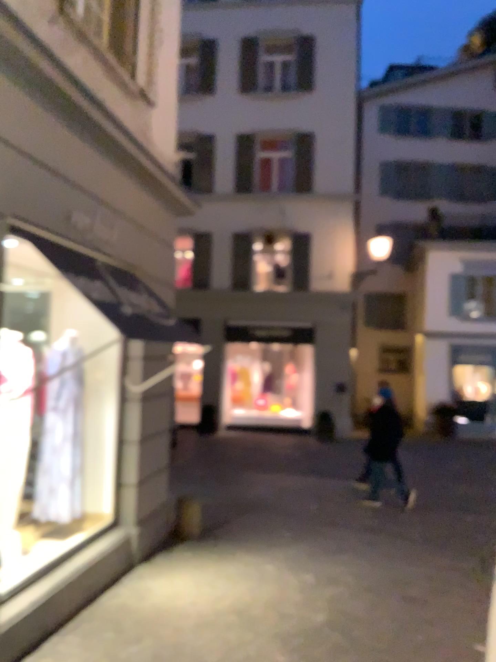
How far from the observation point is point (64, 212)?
12.8 ft

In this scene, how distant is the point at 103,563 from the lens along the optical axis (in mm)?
4688

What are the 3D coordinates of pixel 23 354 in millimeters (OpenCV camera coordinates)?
(-1717, 234, 4316)

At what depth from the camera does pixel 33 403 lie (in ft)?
15.3

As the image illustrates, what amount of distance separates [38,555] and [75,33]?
390 cm

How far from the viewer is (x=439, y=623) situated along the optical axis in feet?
14.1

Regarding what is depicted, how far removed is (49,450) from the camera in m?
4.82

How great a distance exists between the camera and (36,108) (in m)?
3.51

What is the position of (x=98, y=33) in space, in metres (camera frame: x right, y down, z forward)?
(-1.20, -2.33, 4.52)

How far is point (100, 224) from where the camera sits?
14.6 feet

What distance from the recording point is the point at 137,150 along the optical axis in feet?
16.3

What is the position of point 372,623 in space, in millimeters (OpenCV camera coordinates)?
(942, 2253, 4234)

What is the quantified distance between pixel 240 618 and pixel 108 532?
143 centimetres

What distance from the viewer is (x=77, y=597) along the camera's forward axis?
418 cm

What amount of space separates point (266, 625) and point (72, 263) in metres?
2.94
